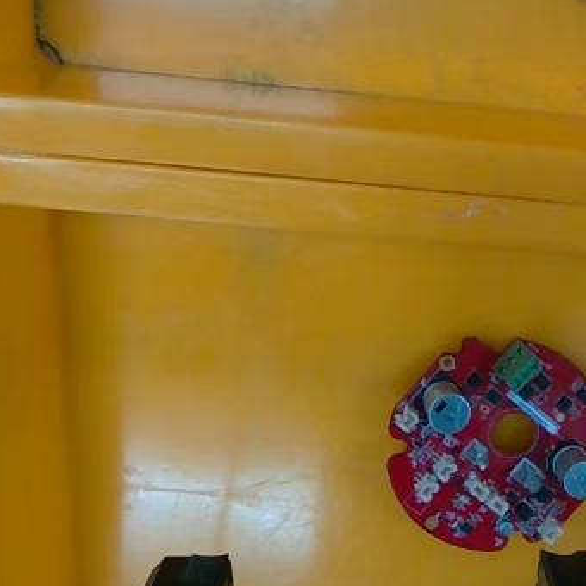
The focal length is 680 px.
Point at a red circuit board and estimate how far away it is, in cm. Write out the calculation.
Location: (462, 488)
Endpoints: (428, 531), (566, 359)
Apparent size = sqrt((566 - 428)^2 + (531 - 359)^2) = 221 px
Real size ≈ 9.1 cm
Depth = focal length * real size / apparent size = 680 * 9.1 / 221 = 28.0 cm
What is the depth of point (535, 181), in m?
0.189
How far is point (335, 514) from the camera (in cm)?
29.6
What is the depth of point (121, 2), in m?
0.233
